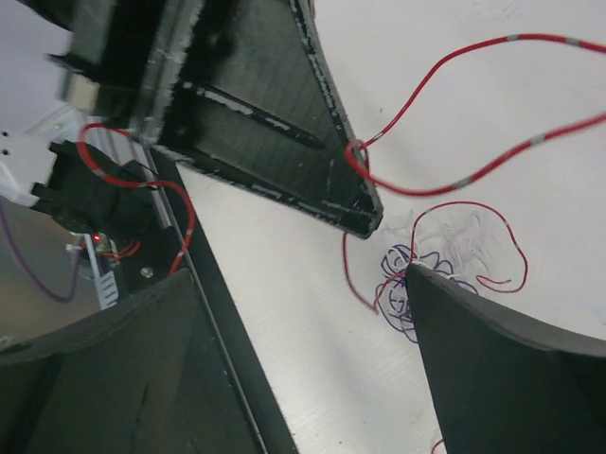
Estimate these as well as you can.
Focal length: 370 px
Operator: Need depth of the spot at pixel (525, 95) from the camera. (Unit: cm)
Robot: 41.2 centimeters
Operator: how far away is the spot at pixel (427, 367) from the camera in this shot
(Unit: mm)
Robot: 125 millimeters
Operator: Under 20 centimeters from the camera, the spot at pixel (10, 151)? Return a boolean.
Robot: false
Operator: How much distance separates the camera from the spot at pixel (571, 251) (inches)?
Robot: 13.6 inches
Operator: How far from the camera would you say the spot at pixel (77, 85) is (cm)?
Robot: 9.6 centimeters
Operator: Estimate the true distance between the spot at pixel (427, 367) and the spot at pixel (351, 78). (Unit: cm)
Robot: 44.1 centimeters
